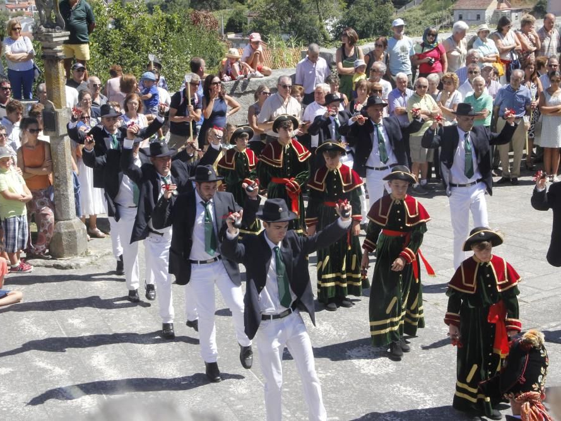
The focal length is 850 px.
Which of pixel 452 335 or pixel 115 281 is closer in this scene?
pixel 452 335

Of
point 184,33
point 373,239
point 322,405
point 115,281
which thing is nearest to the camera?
point 322,405

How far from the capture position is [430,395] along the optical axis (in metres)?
7.43

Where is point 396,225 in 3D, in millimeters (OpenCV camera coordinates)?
(1119, 146, 8240)

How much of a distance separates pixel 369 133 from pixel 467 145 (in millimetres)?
1400

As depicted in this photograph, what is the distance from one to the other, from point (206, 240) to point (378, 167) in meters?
3.71

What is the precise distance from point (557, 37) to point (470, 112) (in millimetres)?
8611

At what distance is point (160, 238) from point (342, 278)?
2.11 meters

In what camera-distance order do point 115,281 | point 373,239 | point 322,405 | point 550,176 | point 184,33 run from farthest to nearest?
point 184,33 → point 550,176 → point 115,281 → point 373,239 → point 322,405

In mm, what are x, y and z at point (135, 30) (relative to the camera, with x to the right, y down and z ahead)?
(-2715, -3379, 16001)

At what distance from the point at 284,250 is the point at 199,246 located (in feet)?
4.60

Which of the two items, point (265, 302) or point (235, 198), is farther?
point (235, 198)

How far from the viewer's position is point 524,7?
63524 mm

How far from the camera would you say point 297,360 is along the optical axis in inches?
262

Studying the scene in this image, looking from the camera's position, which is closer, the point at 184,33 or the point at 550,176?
the point at 550,176

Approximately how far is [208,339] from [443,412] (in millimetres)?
2167

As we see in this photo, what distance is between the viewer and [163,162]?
29.6 ft

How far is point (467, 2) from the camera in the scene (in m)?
68.0

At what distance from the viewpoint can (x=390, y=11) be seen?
3922 cm

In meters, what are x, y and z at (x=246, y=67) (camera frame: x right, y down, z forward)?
(-0.62, -2.60, 15.57)

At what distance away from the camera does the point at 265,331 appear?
21.8 feet

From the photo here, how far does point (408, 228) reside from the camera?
27.0 feet

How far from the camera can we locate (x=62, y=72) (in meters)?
11.0
